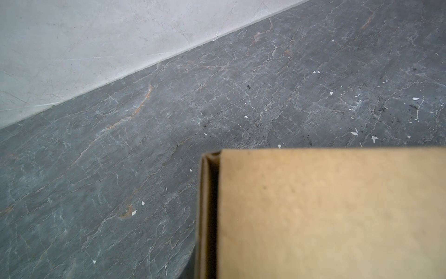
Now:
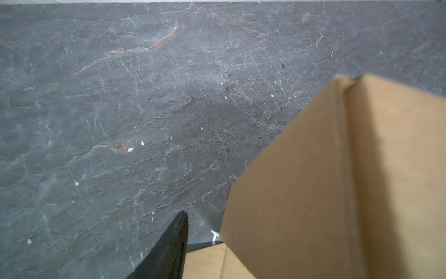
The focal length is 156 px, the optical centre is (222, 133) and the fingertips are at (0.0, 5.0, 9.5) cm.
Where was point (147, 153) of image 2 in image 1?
[149, 211]
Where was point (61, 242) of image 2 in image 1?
out of view
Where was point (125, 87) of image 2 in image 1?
[118, 157]
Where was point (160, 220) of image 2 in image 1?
[173, 271]
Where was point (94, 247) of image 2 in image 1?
out of view
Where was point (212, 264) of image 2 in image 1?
out of view
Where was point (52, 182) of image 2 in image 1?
[73, 268]
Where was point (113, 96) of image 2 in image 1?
[110, 169]
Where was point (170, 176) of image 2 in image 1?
[173, 225]
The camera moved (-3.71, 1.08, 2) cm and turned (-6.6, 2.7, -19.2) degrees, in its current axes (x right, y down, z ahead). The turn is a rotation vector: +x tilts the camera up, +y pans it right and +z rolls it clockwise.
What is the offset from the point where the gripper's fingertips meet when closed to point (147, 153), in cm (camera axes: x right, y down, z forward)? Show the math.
In image 1: (149, 211)
Lens distortion: small
Without the rotation = (149, 211) rotated by (6.6, -2.7, 19.2) degrees = (125, 163)
Shift in x = 125 − 147 = -22 px
Pixels from centre = 125 − 222 = -97 px
Depth = (focal length × move right − pixels from centre × move ahead) / shift = (156 × (-3.71) − (-97) × 2) / (-22) = (-578.76 − (-194)) / (-22) = -384.76 / (-22) = 17.5 cm
Right of the camera = (x − centre x) × depth / focal length = (147 − 222) × 17.5 / 156 = -8.4 cm
Down from the camera = (y − centre y) × depth / focal length = (153 − 133) × 17.5 / 156 = 2.2 cm
Offset = (right, down, depth) − fingertips = (-8.4, 2.2, 17.5) − (0.0, 5.0, 9.5) = (-8.4, -2.8, 8.0) cm
Would closing now pinch that exact spot? no
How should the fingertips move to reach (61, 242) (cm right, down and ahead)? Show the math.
In image 1: out of view, so can't triangulate
Estimated depth ≈ 14.3 cm
Right of the camera ≈ -14.8 cm
Down from the camera ≈ 9.4 cm
Offset = (right, down, depth) − fingertips = (-14.8, 9.4, 14.3) − (0.0, 5.0, 9.5) = (-14.8, 4.4, 4.8) cm
Would closing now pinch that exact spot? no
